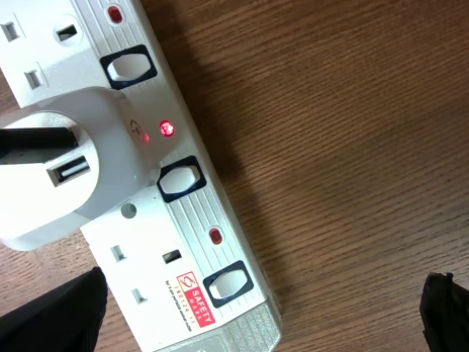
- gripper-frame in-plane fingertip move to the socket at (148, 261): 0.05 m to the left / 0.03 m down
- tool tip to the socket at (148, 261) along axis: 0.05 m
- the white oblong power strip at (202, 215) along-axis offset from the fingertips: 0.06 m
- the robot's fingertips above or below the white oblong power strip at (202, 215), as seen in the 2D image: below
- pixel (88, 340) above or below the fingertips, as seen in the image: below
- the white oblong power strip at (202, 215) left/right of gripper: left
